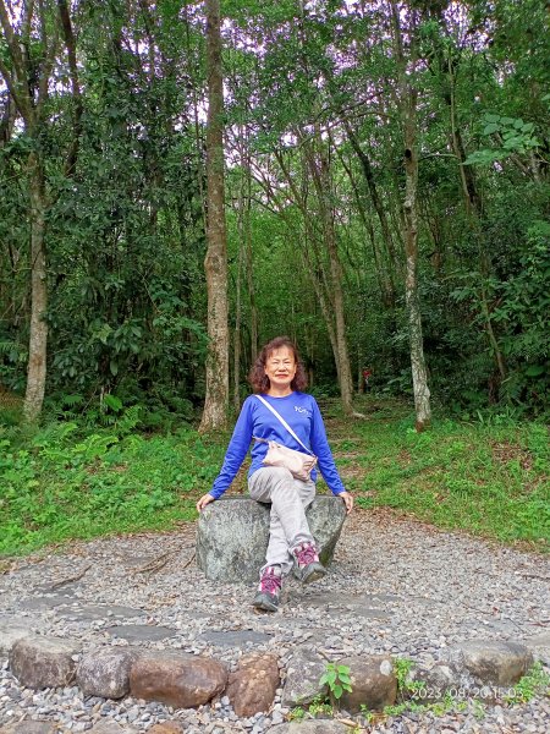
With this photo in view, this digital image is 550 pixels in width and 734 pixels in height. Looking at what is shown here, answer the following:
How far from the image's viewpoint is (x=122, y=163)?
9.37m

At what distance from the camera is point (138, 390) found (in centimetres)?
1051

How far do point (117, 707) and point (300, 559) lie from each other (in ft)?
3.84

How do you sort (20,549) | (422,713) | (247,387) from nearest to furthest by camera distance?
(422,713) → (20,549) → (247,387)

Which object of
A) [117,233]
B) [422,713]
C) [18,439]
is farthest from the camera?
[117,233]

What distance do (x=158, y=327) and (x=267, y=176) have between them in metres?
8.13

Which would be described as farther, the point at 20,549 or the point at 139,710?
the point at 20,549

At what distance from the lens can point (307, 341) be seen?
72.6 feet

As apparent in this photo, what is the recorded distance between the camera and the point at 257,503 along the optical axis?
3.92 metres

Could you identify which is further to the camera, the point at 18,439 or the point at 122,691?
the point at 18,439

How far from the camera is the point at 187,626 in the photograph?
3.12 meters

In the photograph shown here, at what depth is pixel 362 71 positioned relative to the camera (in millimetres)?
9656

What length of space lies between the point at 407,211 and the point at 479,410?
347 cm

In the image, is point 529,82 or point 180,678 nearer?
point 180,678

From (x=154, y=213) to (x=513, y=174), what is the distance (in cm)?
755

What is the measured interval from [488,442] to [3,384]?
7813 millimetres

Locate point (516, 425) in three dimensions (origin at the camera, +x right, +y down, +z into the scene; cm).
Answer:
(337, 81, 820)

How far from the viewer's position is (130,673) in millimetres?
2672

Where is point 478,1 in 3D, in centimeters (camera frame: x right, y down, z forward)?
(304, -545, 876)

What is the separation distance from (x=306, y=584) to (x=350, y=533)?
212 cm

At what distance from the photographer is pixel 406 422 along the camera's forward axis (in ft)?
34.0

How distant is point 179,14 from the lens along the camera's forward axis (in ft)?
38.6

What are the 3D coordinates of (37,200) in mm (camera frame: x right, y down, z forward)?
(-3654, -2565, 9016)
